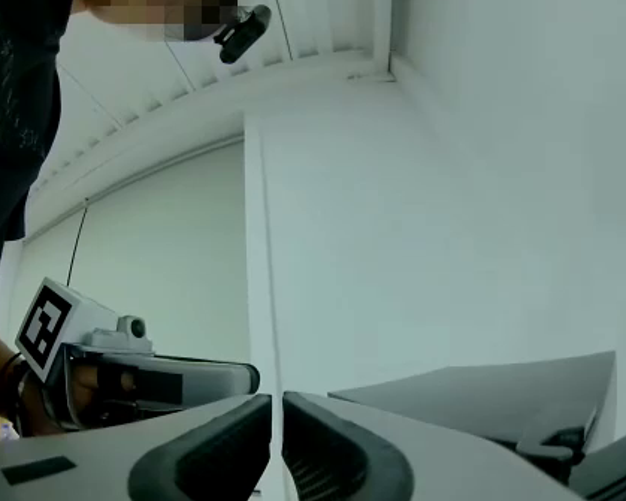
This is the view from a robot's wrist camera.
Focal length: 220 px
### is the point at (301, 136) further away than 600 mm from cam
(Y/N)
Y

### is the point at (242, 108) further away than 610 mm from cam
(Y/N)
Y

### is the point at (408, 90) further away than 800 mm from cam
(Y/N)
Y

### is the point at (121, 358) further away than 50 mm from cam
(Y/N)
Y

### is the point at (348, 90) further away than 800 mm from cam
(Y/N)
Y

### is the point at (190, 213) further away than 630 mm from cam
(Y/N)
Y

